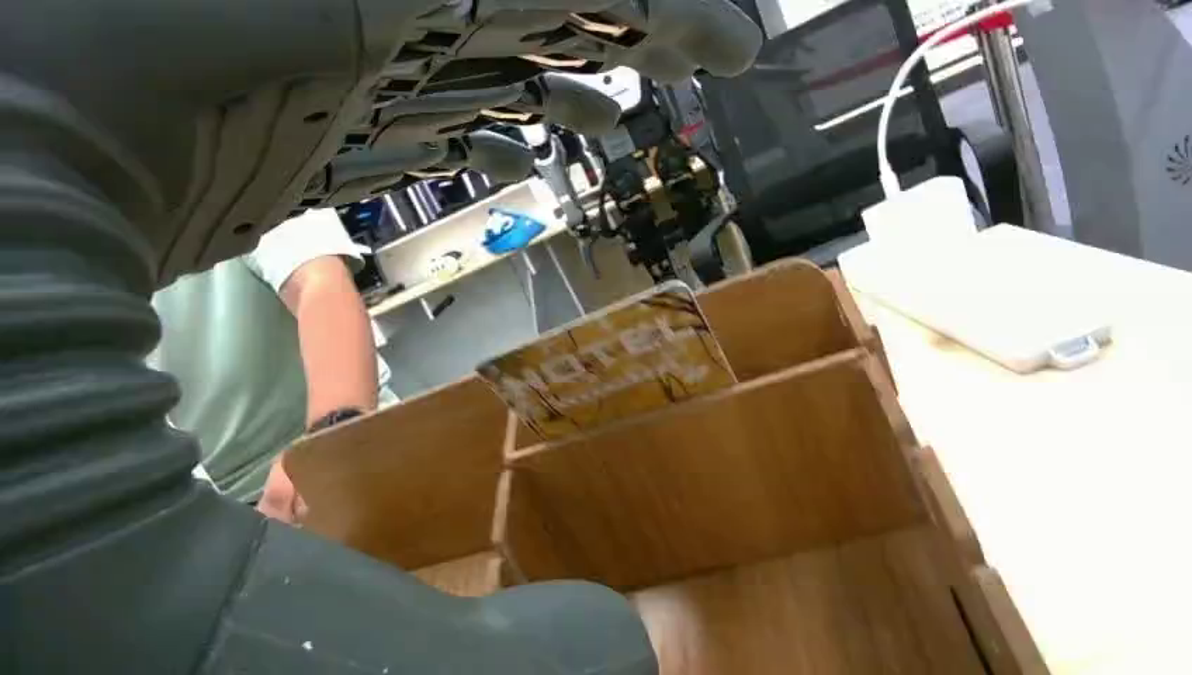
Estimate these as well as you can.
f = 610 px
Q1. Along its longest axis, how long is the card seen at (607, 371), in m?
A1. It's 0.052 metres long.

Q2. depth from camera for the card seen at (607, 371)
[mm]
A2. Roughly 142 millimetres from the viewpoint.

